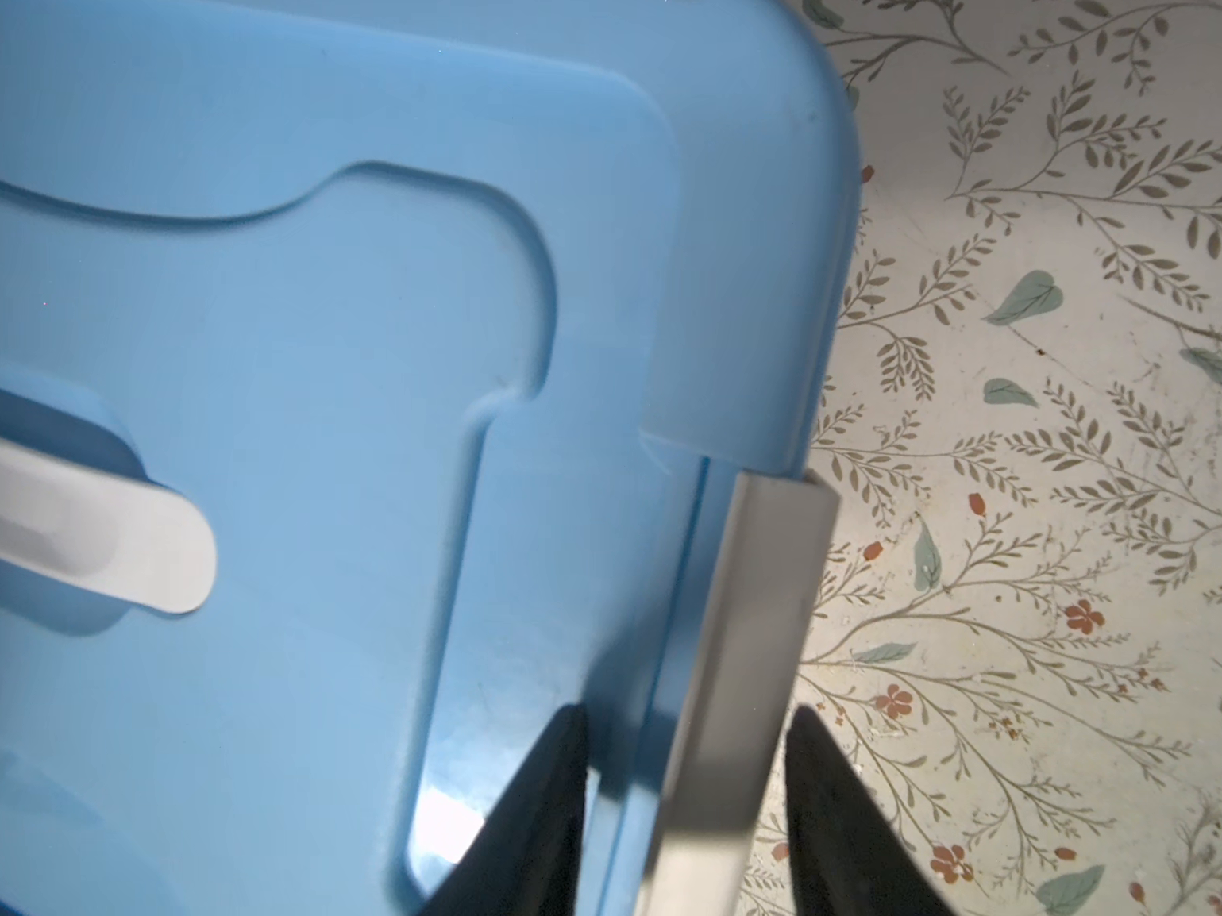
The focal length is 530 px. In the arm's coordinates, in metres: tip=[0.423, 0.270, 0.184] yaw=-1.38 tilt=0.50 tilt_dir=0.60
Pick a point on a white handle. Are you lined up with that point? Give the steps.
White handle: pixel (99, 530)
Where the gripper would land: (682, 735)
Offset right in the image ≈ -0.123 m
Offset up in the image ≈ 0.031 m
Image right, in the arm's axes = (cos(yaw), sin(yaw)) = (cos(-1.38), sin(-1.38)) = (0.190, -0.982)
Image up, in the arm's axes = (-sin(yaw), cos(yaw)) = (0.982, 0.190)
Move = offset right × image right + offset up × image up = -0.123 × (0.190, -0.982) + 0.031 × (0.982, 0.190) = (0.007, 0.127) m
Target = tip + move = (0.423, 0.270) + (0.007, 0.127) = (0.430, 0.397) m
Distance to move = √(0.007² + 0.127²) = 0.127 m
Lined up (within 0.02 m)? 0.127 ≥ 0.02, so no
